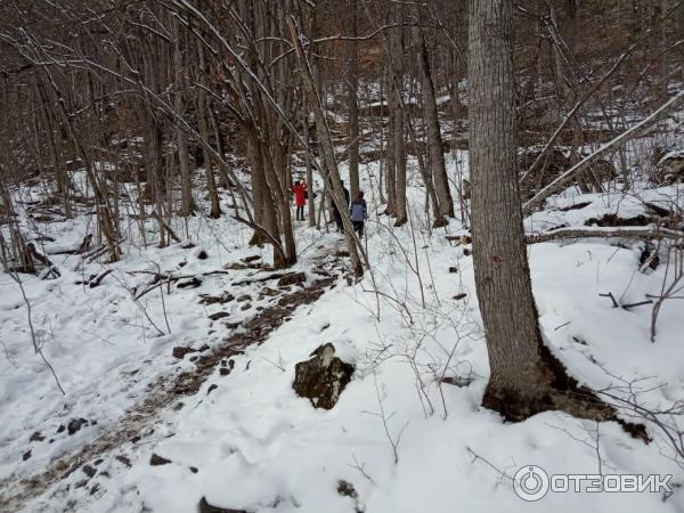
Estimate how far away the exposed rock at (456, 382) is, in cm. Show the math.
Edges: (440, 379), (470, 383)
True size ≈ 21.6 cm
Size in the image = √((470 - 440)² + (383 - 379)²) = 30 px
Focal length ≈ 390 px
Depth = focal length · true size / size in the image = 390 · 21.6 / 30 = 280.8 cm
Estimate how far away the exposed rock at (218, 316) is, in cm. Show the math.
Edges: (209, 318), (228, 312)
True size ≈ 28.6 cm
Size in the image = √((228 - 209)² + (318 - 312)²) = 20 px
Depth = focal length · true size / size in the image = 390 · 28.6 / 20 = 557.7 cm
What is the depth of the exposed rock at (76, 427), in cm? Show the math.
Edges: (67, 433), (87, 420)
True size ≈ 21.8 cm
Size in the image = √((87 - 67)² + (433 - 420)²) = 24 px
Depth = focal length · true size / size in the image = 390 · 21.8 / 24 = 354.2 cm
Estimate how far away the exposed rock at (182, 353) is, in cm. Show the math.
Edges: (172, 351), (194, 351)
True size ≈ 27.9 cm
Size in the image = 194 - 172 = 22 px
Depth = focal length · true size / size in the image = 390 · 27.9 / 22 = 494.6 cm
